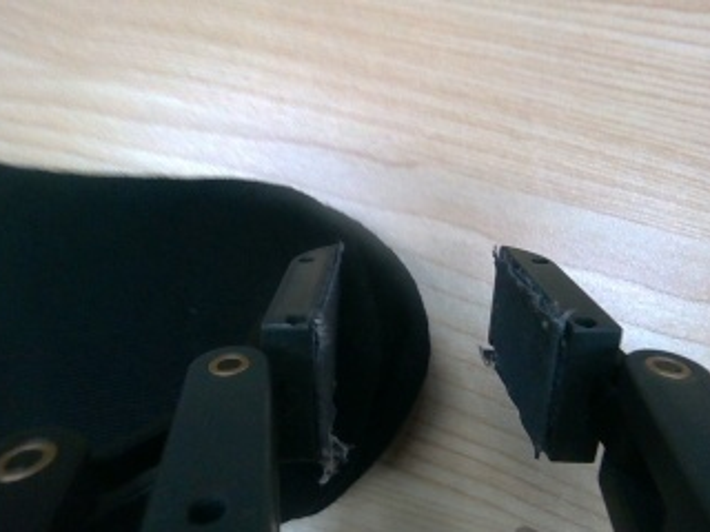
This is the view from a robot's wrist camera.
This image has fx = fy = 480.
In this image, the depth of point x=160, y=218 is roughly 13.0 centimeters.
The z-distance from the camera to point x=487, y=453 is 11.9 centimeters.
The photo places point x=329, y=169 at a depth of 14.9 centimeters.
